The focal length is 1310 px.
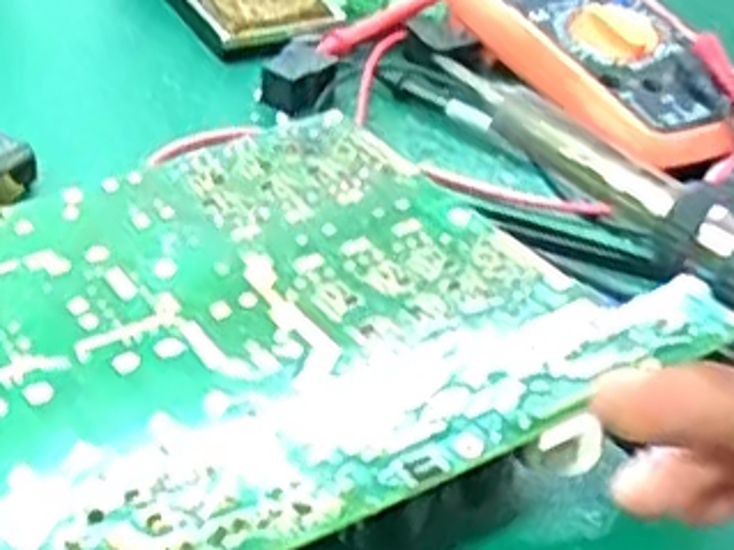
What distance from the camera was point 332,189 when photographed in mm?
476

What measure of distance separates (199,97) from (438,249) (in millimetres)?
234

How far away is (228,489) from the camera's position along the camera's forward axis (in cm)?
35.0

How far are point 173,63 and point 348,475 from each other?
0.36 metres

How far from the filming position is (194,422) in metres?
0.37

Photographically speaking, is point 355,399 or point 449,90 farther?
point 449,90

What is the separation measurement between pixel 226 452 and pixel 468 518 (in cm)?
8.2

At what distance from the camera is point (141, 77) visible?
66.6cm

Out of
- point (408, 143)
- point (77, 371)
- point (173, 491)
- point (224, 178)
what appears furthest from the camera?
point (408, 143)

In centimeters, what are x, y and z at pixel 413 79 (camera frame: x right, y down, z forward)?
(2.3, -9.6, 64.5)

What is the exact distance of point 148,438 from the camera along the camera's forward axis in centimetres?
36.6

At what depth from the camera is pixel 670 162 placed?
0.60m

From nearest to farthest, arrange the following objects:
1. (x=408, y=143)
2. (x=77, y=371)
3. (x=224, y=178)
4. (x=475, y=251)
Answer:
(x=77, y=371)
(x=475, y=251)
(x=224, y=178)
(x=408, y=143)

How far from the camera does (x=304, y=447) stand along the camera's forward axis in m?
0.36

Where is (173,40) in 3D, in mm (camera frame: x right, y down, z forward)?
(-102, -124, 682)

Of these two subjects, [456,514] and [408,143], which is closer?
[456,514]

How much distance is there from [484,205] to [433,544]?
0.12m

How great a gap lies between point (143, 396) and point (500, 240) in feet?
0.44

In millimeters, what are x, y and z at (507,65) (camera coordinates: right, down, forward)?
(71, -106, 665)

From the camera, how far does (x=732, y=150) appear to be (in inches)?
22.63

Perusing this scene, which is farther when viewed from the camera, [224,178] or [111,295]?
[224,178]

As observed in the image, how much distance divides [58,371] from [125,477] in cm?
5.4

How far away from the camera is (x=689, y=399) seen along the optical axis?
0.25m
